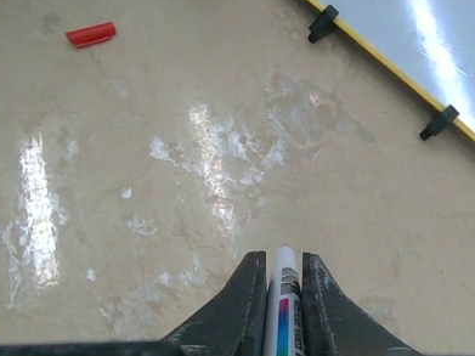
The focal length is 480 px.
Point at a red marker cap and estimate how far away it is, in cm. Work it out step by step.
Pixel: (82, 38)
Edge pixels: (70, 41), (116, 29)
Size in the image = √((116 - 70)² + (41 - 29)²) = 48 px
True size ≈ 4.1 cm
Depth = focal length × true size / size in the image = 480 × 4.1 / 48 = 41.0 cm
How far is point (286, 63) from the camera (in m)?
0.467
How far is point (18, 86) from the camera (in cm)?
39.9
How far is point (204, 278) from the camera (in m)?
0.373
